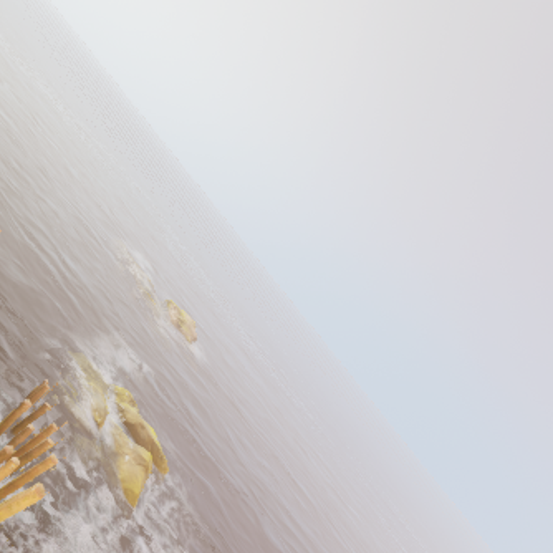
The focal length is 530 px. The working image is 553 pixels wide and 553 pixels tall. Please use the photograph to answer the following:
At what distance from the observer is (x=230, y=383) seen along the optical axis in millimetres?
57842

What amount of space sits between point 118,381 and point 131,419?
567 cm

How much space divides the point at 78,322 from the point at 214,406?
1835cm

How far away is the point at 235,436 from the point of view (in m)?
45.8

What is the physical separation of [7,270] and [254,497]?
932 inches

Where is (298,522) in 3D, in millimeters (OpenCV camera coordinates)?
(1031, 18709, 46176)

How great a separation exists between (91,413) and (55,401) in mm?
1768

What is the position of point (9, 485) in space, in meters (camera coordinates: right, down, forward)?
(-7.22, 5.51, 14.14)

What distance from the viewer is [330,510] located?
2384 inches

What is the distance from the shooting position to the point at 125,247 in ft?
168

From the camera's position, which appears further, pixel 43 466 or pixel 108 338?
pixel 108 338

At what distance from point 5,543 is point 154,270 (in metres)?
47.0

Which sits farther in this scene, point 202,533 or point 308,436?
point 308,436

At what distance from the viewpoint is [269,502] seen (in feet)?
138

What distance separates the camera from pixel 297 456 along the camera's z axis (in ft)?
210

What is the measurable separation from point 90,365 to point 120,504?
742cm

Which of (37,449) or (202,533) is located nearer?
(37,449)

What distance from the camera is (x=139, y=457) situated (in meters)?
23.1

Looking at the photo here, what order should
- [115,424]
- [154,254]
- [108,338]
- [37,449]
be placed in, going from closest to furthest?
1. [37,449]
2. [115,424]
3. [108,338]
4. [154,254]

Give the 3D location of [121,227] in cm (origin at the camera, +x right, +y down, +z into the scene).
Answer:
(-1854, -584, 6021)

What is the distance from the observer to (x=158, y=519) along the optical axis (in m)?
24.7

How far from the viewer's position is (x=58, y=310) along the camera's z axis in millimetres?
28598

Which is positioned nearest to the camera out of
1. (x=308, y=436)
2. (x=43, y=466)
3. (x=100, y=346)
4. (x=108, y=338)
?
(x=43, y=466)
